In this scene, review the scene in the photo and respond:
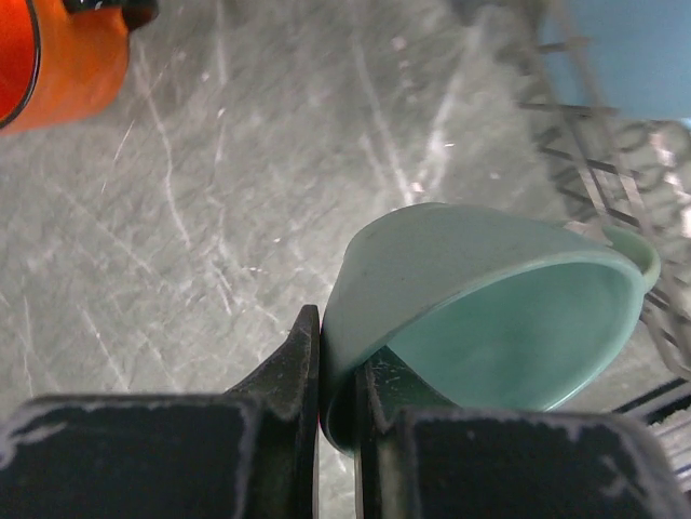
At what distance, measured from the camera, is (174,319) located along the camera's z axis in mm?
299

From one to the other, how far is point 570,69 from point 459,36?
0.063m

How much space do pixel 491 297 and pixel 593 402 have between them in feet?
0.832

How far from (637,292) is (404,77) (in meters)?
0.177

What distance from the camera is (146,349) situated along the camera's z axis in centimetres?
30.9

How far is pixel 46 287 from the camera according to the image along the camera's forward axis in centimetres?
28.7

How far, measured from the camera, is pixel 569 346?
0.455ft

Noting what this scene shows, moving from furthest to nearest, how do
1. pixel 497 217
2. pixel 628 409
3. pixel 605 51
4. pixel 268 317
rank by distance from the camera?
pixel 628 409 > pixel 268 317 > pixel 605 51 > pixel 497 217

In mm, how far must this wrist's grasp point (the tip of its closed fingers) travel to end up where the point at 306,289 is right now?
145

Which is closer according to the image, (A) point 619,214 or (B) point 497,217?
(B) point 497,217

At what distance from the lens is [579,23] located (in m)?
0.190

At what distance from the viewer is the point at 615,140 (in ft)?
0.841

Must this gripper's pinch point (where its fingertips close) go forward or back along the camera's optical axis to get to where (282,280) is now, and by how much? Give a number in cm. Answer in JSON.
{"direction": "forward", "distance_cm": 14.0}

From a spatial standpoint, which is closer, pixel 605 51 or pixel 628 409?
pixel 605 51

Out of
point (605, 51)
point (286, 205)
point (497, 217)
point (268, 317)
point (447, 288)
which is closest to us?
point (447, 288)

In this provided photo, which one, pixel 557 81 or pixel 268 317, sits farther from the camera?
pixel 268 317

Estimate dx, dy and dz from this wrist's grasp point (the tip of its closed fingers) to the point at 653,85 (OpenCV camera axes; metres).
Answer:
(0.119, -0.087, 0.013)

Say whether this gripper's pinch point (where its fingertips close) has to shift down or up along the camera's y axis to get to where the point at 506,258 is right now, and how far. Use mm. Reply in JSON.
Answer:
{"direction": "up", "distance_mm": 20}

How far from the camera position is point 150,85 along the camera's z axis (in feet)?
0.787

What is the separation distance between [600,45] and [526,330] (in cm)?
12.7

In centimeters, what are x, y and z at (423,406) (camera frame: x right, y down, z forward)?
(1.4, 2.5, 7.2)

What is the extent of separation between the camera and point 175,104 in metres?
0.244

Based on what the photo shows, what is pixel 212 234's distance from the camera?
0.903 feet

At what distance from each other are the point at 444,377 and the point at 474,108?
166 millimetres

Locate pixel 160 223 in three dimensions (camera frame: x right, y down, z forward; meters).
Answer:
(-0.119, -0.025, 0.272)

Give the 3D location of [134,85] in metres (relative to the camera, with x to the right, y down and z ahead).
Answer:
(-0.120, -0.101, 0.239)

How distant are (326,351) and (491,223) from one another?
0.183 ft
